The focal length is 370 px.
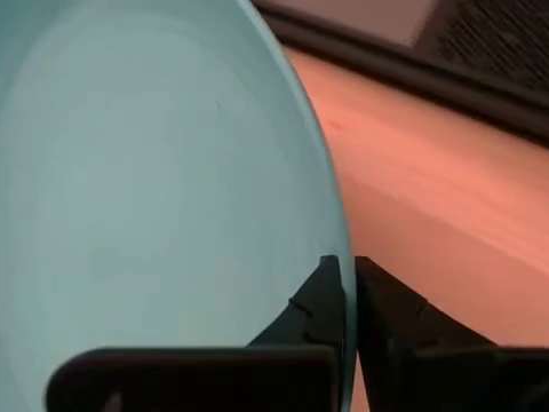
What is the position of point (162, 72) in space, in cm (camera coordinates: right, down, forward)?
(-3.9, -4.7, 13.6)

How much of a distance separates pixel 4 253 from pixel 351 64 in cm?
22.8

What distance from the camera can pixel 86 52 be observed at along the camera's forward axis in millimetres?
151

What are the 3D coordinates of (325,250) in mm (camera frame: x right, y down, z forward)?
(15, 13, 108)

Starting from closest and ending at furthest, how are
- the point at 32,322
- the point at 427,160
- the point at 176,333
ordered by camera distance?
the point at 176,333 < the point at 32,322 < the point at 427,160

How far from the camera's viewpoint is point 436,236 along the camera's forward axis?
206 mm

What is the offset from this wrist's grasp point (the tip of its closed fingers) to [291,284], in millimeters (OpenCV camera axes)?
(-15, 6, 11)

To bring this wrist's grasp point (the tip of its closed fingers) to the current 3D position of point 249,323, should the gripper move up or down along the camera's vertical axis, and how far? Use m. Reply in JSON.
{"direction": "down", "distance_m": 0.021}

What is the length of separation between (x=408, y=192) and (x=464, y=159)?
3.8 centimetres

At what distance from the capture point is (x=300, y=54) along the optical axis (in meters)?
0.277

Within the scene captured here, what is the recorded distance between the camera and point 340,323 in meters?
0.066

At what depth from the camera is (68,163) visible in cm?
16.1

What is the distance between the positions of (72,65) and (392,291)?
151 mm

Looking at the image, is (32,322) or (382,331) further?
(32,322)

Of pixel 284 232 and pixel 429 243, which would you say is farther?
pixel 429 243

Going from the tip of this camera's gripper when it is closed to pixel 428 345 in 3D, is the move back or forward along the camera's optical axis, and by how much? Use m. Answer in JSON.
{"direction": "back", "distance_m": 0.053}

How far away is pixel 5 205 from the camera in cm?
17.7

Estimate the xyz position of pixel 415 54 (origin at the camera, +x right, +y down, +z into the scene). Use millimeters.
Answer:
(91, -97, 230)

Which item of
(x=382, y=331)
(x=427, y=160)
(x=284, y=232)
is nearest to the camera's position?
(x=382, y=331)

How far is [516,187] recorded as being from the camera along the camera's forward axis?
19.3 cm

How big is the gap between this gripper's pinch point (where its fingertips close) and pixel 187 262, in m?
0.061

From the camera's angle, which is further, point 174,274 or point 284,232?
point 174,274

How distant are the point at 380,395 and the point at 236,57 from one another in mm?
102

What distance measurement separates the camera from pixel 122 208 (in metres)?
0.150

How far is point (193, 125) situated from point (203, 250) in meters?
0.044

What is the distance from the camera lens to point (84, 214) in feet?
0.520

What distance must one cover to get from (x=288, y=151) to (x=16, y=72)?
0.437ft
